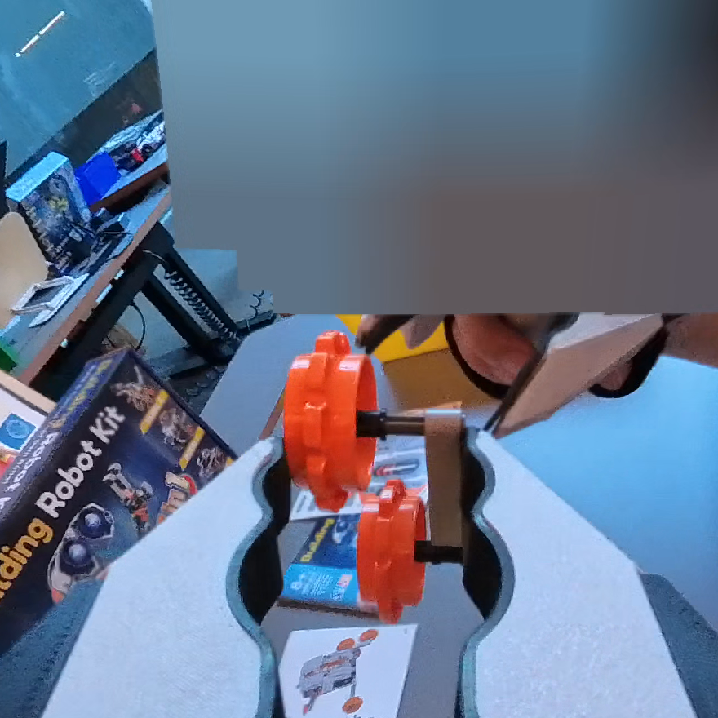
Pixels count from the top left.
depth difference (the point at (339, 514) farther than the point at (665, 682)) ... 53.5 centimetres
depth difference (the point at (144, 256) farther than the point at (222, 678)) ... 235.2 centimetres
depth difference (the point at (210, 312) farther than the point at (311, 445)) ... 270.6 centimetres
